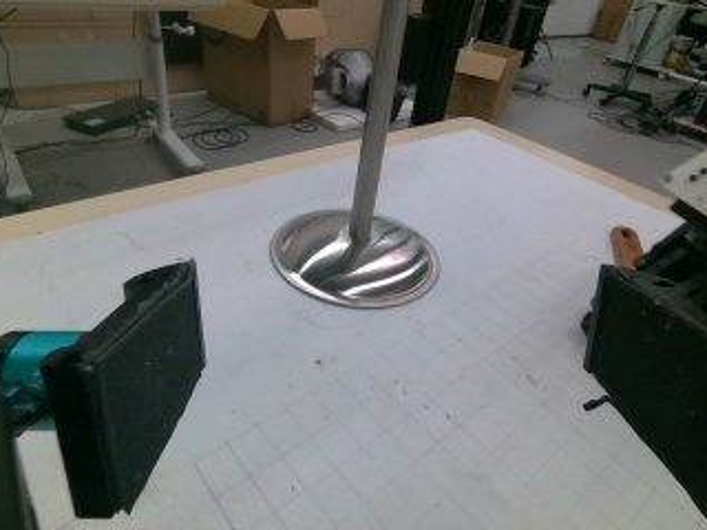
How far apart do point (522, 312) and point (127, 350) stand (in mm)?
366

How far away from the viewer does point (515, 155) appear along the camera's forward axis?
0.680 m

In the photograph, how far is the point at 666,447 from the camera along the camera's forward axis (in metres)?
0.076

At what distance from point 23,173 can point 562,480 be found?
1.818m

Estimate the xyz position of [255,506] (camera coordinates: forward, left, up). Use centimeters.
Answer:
(23.9, 4.9, -12.1)

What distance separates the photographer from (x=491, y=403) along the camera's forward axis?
31.1 cm

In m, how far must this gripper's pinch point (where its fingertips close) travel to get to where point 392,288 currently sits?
0.277

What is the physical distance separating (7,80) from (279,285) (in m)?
1.728

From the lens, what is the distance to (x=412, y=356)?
0.336m

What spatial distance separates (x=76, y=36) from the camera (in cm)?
190.5

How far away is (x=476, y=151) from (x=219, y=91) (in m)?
2.113

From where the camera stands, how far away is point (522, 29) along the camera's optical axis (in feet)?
11.619

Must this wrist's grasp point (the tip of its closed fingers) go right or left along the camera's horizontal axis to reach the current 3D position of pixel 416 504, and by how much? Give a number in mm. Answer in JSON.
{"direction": "right", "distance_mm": 25}

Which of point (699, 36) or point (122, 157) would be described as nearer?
point (122, 157)

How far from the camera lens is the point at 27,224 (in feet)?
1.334

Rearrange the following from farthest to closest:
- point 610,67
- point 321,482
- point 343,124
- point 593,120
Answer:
1. point 610,67
2. point 593,120
3. point 343,124
4. point 321,482

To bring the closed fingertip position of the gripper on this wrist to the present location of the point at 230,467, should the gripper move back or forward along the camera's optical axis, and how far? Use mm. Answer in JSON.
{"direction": "forward", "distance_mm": 141}

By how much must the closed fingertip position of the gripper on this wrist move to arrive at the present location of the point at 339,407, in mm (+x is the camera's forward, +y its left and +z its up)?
(180, 17, -80)

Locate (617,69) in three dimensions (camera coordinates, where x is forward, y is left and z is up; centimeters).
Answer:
(439.1, -241.7, 179.1)

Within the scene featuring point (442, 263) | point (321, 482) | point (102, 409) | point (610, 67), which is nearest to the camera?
point (102, 409)

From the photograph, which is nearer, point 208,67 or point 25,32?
point 25,32

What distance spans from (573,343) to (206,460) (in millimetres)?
276

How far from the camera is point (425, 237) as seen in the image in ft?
1.533

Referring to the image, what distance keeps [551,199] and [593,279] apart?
0.156m

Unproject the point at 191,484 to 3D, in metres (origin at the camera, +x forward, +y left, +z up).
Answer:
(0.244, 0.083, -0.113)

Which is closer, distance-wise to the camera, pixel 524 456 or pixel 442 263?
pixel 524 456

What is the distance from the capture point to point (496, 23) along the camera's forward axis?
3.448m
